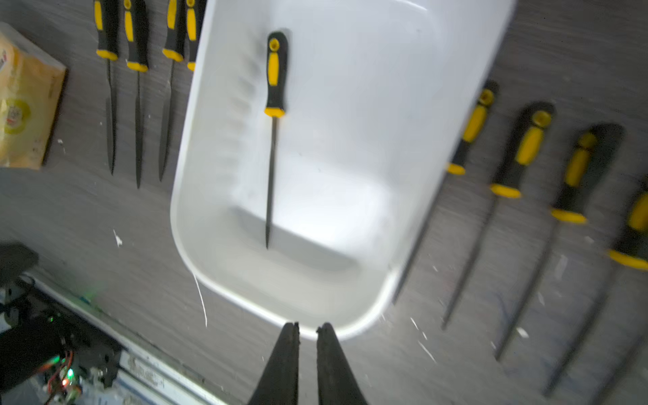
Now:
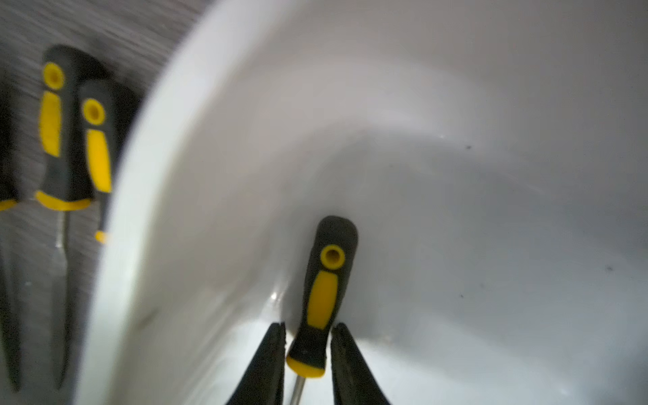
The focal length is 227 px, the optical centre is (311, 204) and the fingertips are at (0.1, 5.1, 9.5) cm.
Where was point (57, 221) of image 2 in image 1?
[169, 67]
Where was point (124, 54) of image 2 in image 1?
out of view
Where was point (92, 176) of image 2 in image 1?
[187, 35]
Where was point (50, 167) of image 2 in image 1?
[169, 36]
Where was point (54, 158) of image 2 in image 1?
[172, 30]
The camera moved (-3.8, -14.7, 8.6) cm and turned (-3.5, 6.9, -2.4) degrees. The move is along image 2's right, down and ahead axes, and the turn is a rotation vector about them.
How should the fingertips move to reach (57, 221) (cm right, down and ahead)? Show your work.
Same point in image 1: (169, 67)
Lens distortion: small, but non-square pixels can throw off triangulation
Estimated depth ≈ 10.9 cm
Right of the camera = (x - centre x) × depth / focal length = (57 - 311) × 10.9 / 227 = -12.2 cm
Down from the camera = (y - centre y) × depth / focal length = (221 - 204) × 10.9 / 227 = 0.8 cm
From the fingertips = (right, down, depth) - fingertips = (-12.2, 0.8, 10.9) - (0.1, 5.1, 9.5) = (-12.3, -4.3, 1.4) cm
Would closing now pinch that exact spot? no
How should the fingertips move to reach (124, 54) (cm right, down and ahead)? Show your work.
Same point in image 1: out of view, so can't triangulate
Estimated depth ≈ 8.9 cm
Right of the camera ≈ -7.4 cm
Down from the camera ≈ -5.5 cm
From the fingertips = (right, down, depth) - fingertips = (-7.4, -5.5, 8.9) - (0.1, 5.1, 9.5) = (-7.5, -10.6, -0.6) cm
Would closing now pinch that exact spot? no
